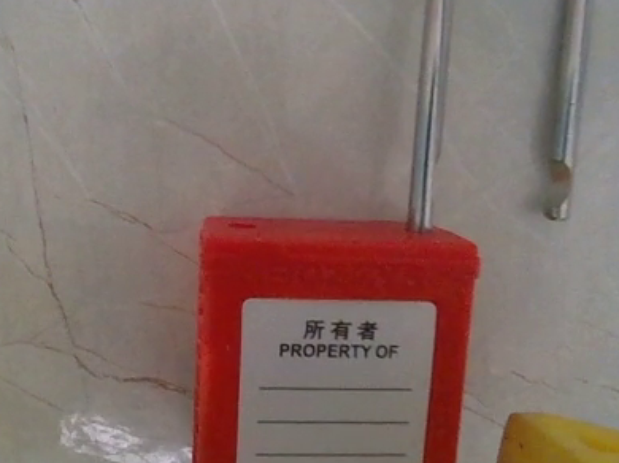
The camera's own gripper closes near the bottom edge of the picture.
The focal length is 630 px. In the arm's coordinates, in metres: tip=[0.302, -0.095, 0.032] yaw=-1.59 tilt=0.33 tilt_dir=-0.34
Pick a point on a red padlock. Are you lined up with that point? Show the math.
Red padlock: at (332, 341)
Where the gripper would land: (239, 448)
Offset right in the picture ≈ 0.013 m
Offset up in the picture ≈ 0.018 m
Picture right, in the arm's axes = (cos(yaw), sin(yaw)) = (cos(-1.59), sin(-1.59)) = (-0.019, -1.000)
Picture up, in the arm's axes = (-sin(yaw), cos(yaw)) = (1.000, -0.019)
Move = offset right × picture right + offset up × picture up = 0.013 × (-0.019, -1.000) + 0.018 × (1.000, -0.019) = (0.018, -0.013) m
New position = tip + move = (0.302, -0.095) + (0.018, -0.013) = (0.320, -0.108) m
Distance to move = √(0.018² + (-0.013)²) = 0.022 m
Lined up (within 0.02 m)? 0.022 ≥ 0.02, so no
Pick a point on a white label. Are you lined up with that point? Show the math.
White label: at (335, 373)
Where the gripper would land: (239, 448)
Offset right in the picture ≈ 0.013 m
Offset up in the picture ≈ 0.013 m
Picture right, in the arm's axes = (cos(yaw), sin(yaw)) = (cos(-1.59), sin(-1.59)) = (-0.019, -1.000)
Picture up, in the arm's axes = (-sin(yaw), cos(yaw)) = (1.000, -0.019)
Move = offset right × picture right + offset up × picture up = 0.013 × (-0.019, -1.000) + 0.013 × (1.000, -0.019) = (0.013, -0.013) m
New position = tip + move = (0.302, -0.095) + (0.013, -0.013) = (0.315, -0.108) m
Distance to move = √(0.013² + (-0.013)²) = 0.018 m
Lined up (within 0.02 m)? 0.018 < 0.02, so yes
